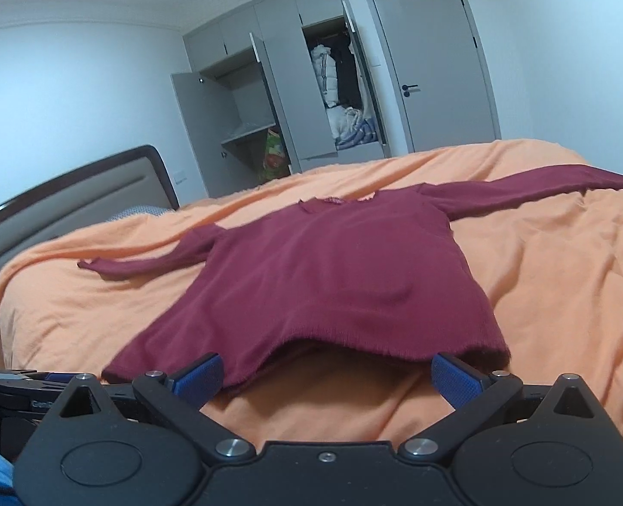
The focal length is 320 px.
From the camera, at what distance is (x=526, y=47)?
6.263ft

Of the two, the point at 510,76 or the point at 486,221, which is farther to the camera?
the point at 510,76

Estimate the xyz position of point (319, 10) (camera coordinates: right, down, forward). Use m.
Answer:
(0.035, -2.326, 2.427)

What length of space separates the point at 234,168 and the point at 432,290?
3537 millimetres

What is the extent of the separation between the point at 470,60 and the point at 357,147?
1435 millimetres

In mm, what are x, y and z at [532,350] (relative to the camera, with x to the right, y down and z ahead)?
(154, 66, 178)

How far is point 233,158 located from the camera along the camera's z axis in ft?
11.445

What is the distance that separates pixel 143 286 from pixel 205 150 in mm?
2923

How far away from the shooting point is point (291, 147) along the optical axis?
2910 mm

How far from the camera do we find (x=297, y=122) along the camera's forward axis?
9.796 feet

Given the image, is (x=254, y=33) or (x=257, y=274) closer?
(x=257, y=274)

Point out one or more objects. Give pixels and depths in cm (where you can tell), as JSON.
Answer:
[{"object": "grey wardrobe", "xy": [281, 102]}, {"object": "shut grey door", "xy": [436, 67], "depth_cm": 247.2}, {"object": "orange cover", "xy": [582, 304], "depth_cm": 18.8}, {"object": "padded headboard", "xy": [66, 213], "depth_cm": 146.0}]

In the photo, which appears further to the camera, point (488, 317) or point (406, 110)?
point (406, 110)

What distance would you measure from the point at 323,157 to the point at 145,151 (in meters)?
1.682

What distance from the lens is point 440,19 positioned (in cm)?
222.9

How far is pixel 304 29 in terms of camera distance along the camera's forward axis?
2.552m

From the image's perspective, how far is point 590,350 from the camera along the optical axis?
0.150 metres

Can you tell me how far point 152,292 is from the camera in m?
0.442
